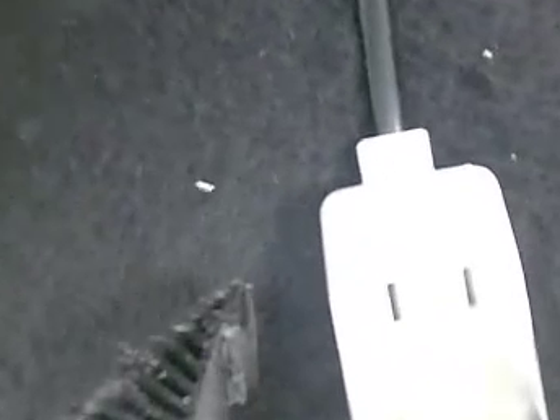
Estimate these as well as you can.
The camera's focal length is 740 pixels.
Relative to the camera, point [358, 183] sits at a depth of 13 cm.
The estimated distance from point [445, 264] to point [358, 183] is 2 cm.
In this image, the depth of point [21, 145] is roughly 12 cm.
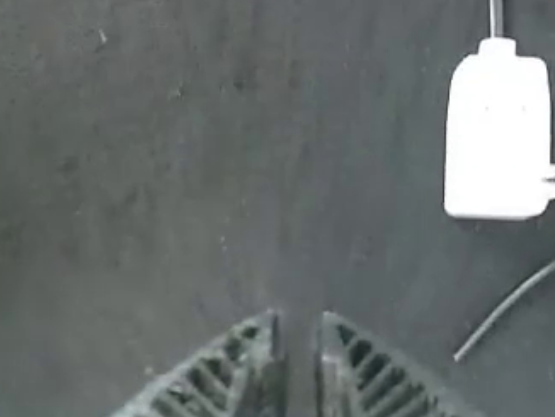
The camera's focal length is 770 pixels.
Relative to the camera, point [12, 409] sits at a depth of 26 cm.
The estimated distance from point [491, 359] to point [12, 409] is 16 cm.
In this image, the depth of point [491, 359] is roughly 25 cm.
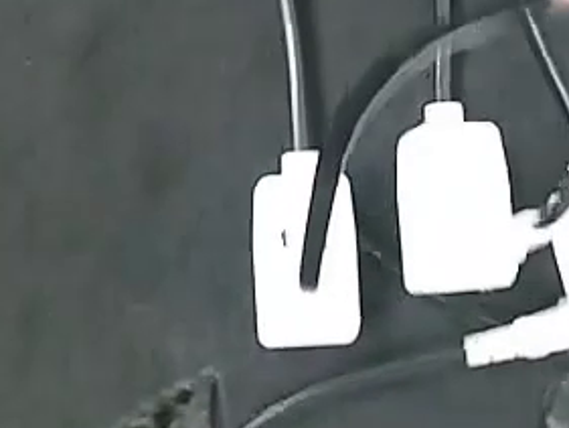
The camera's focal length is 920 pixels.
Relative to the camera, point [112, 65] sits at a depth of 28 cm.
The estimated distance from point [51, 78] to point [185, 325] is 8 cm.
In this image, the depth of point [185, 325] is roughly 28 cm.
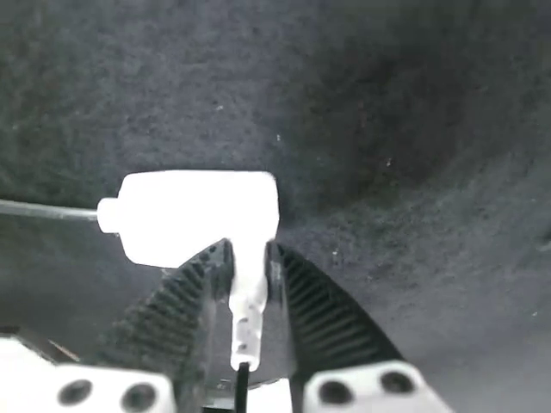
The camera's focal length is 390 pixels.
Relative to the camera, point [514, 208] sits at a depth of 14 cm.
The estimated distance from point [547, 338] to point [34, 58] is 27 cm.
In this image, the depth of point [547, 338] is roughly 22 cm.
